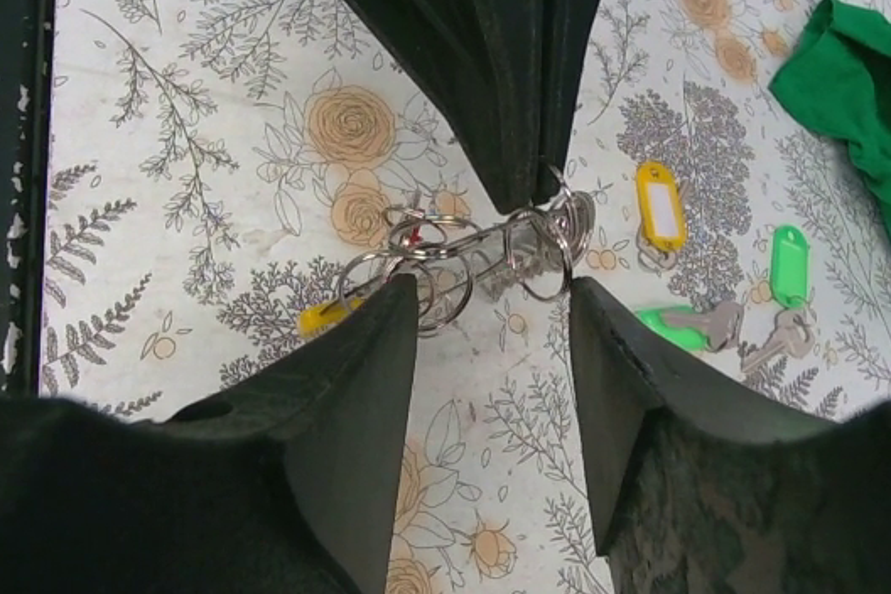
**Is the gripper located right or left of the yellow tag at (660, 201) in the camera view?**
Left.

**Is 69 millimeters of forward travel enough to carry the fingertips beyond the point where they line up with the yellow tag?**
No.

